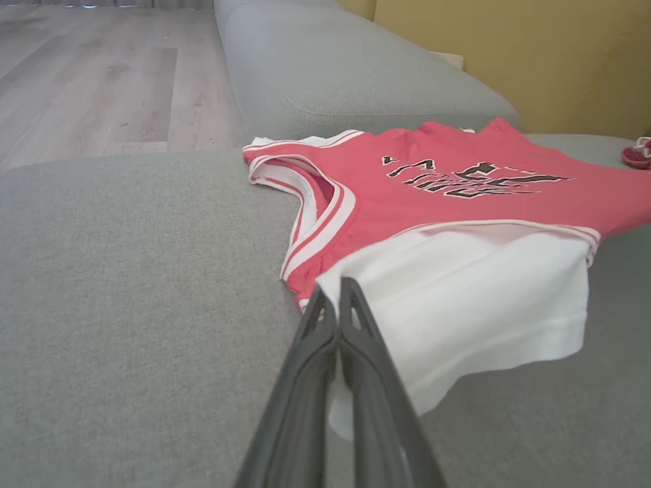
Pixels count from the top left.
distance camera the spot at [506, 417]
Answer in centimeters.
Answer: 17.8 cm.
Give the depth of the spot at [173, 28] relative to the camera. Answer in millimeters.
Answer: 2383 mm.
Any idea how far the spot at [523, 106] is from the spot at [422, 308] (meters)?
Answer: 0.875 m.
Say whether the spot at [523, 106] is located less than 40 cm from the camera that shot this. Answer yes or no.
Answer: No.
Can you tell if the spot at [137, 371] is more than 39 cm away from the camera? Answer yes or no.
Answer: No.
